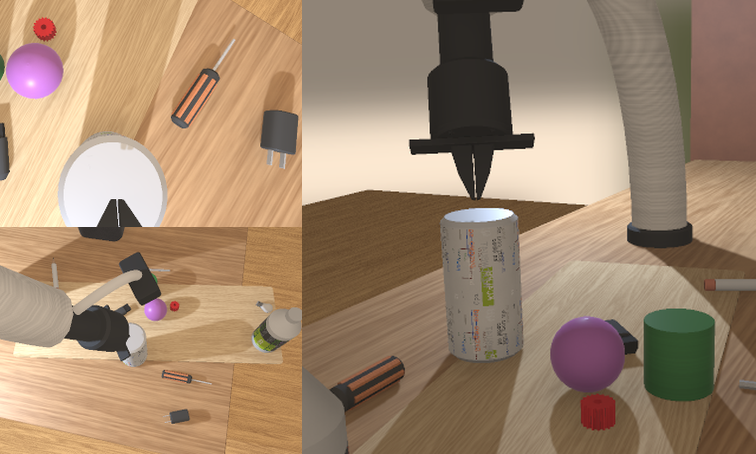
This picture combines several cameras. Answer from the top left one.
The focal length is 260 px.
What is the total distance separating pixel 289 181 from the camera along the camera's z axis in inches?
12.57

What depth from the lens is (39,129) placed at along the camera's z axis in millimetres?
265

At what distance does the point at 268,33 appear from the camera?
0.325 metres

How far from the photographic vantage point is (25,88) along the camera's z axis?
0.722 ft

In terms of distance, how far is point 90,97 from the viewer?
27.8cm
